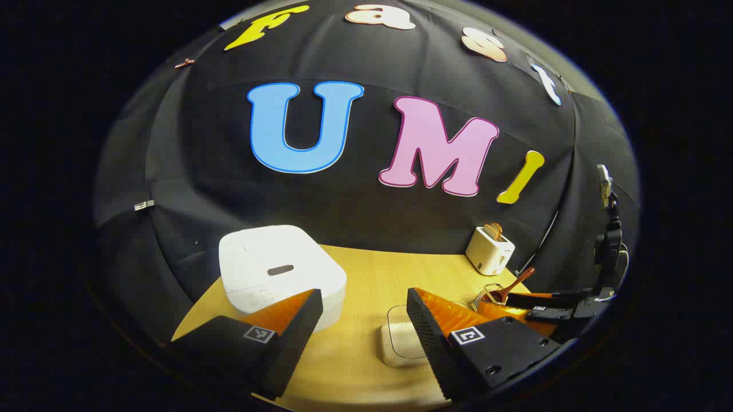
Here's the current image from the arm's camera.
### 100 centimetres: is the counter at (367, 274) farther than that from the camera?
No.

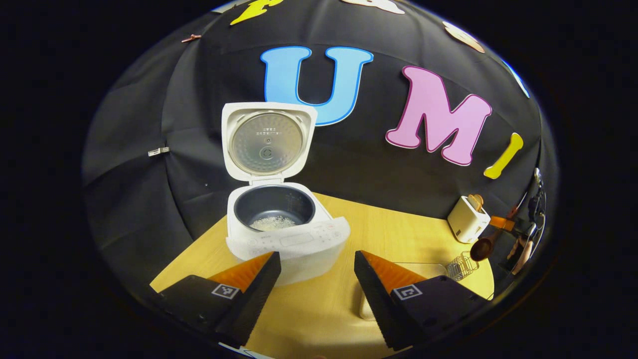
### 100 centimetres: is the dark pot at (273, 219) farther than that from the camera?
No.

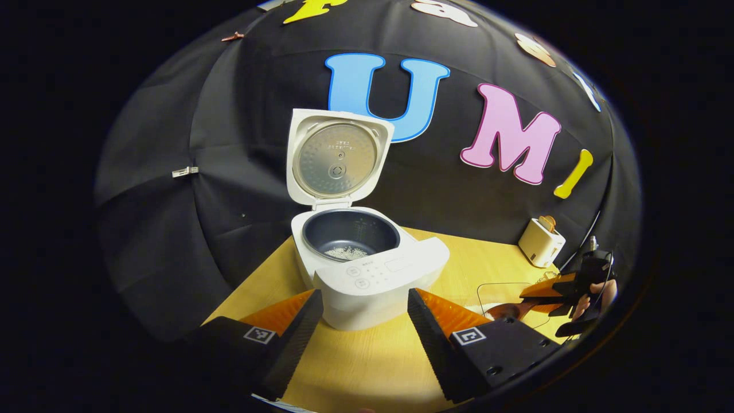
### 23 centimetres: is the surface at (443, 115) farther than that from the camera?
Yes.

